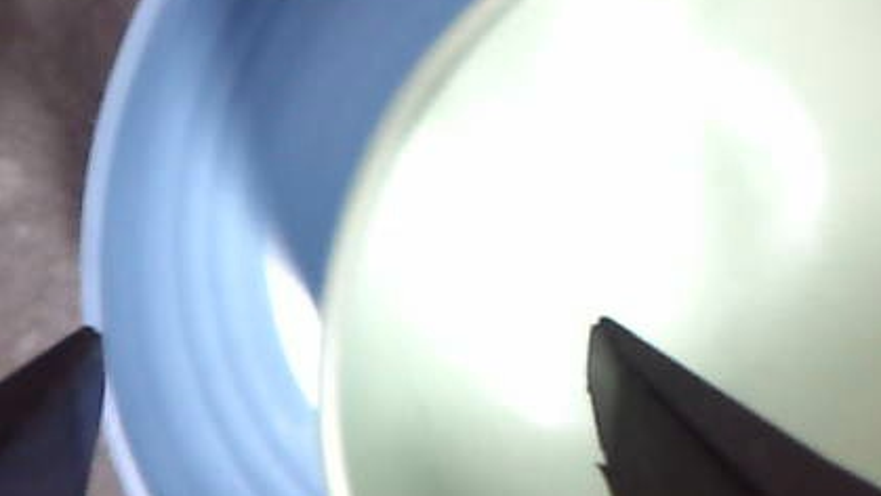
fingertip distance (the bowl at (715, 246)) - 10cm.
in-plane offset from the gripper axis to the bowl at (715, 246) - 7cm to the right / 2cm down.
